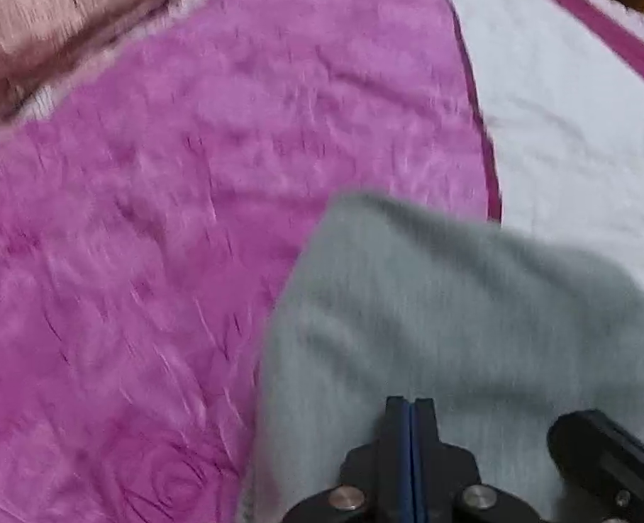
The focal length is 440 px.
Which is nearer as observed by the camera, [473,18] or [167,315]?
[167,315]

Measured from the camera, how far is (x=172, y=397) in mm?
150

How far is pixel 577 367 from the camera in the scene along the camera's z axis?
12.7 cm

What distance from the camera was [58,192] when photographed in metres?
0.247

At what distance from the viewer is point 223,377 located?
155mm

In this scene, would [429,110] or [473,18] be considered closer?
[429,110]

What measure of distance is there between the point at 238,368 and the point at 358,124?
0.216m

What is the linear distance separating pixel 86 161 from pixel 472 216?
25.7 centimetres

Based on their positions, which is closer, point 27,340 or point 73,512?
point 73,512

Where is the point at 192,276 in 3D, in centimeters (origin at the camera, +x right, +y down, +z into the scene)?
(-5.8, 0.6, 19.0)

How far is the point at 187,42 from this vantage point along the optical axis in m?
0.446

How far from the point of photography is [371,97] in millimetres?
342

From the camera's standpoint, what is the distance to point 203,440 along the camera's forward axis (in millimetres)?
140

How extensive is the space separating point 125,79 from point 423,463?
0.426m

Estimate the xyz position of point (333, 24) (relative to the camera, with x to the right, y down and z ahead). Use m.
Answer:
(0.003, -0.287, 0.472)

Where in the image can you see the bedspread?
[101,273]

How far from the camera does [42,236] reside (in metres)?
0.222

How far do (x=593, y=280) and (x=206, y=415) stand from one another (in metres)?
0.151
